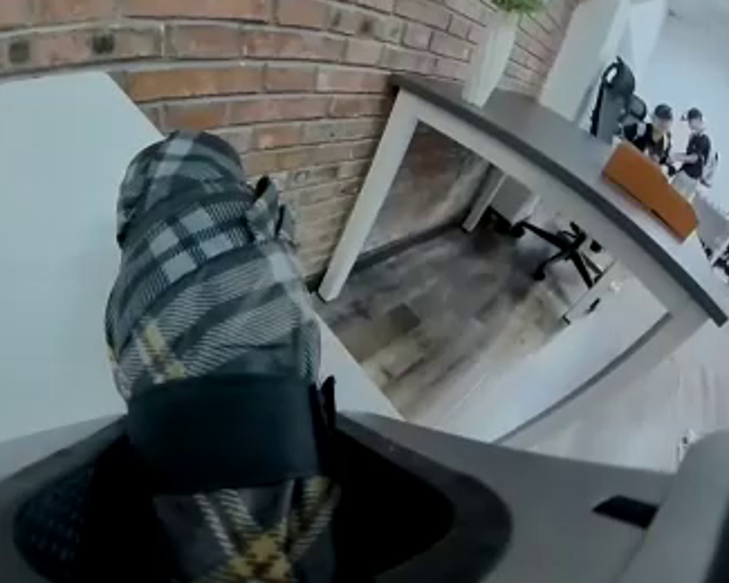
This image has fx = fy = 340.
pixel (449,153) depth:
1.3 meters.
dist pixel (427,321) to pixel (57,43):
1.4 meters.
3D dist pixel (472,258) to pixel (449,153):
0.7 meters.
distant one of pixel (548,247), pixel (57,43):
Pixel (548,247).
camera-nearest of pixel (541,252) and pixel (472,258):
Pixel (472,258).
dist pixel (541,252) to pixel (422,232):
1.1 meters.
